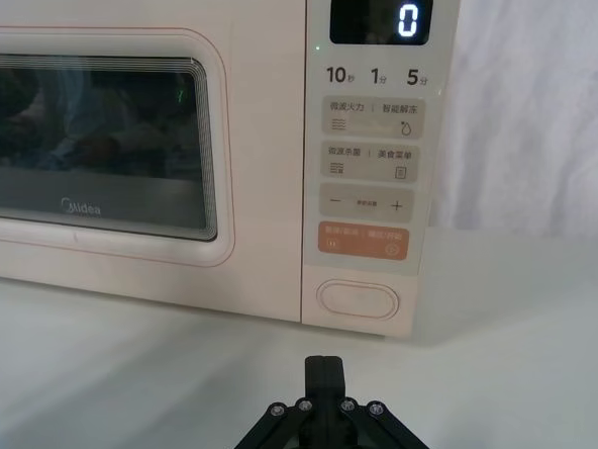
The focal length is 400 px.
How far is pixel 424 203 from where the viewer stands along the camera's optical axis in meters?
0.24

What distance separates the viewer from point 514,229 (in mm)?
542

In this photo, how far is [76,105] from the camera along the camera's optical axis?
0.27 metres

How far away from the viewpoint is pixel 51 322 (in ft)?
1.02

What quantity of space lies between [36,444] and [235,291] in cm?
14.4

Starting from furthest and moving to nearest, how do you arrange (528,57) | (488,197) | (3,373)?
(488,197) > (528,57) > (3,373)

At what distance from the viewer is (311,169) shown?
24.6 cm

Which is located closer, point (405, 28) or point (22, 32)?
point (405, 28)

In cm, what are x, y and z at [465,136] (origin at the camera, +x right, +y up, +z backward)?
(21.5, 11.4, -51.1)

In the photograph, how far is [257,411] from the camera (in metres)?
0.24

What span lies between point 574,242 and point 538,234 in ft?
0.24

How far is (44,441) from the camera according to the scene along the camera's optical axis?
0.22 metres

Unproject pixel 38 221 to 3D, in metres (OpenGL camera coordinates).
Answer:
(-0.210, 0.002, -0.320)

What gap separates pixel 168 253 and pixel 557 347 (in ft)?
0.99

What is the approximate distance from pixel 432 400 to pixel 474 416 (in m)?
0.03

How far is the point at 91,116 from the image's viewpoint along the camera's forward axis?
27.4cm

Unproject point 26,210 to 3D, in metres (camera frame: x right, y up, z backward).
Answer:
(-0.218, 0.011, -0.319)

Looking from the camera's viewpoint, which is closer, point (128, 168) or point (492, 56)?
point (128, 168)

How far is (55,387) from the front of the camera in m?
0.25

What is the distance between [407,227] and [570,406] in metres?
0.15

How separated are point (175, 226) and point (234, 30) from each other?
0.14 m

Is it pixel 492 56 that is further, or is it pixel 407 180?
pixel 492 56

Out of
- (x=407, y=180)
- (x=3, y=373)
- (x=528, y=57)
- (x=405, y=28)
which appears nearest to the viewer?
(x=405, y=28)
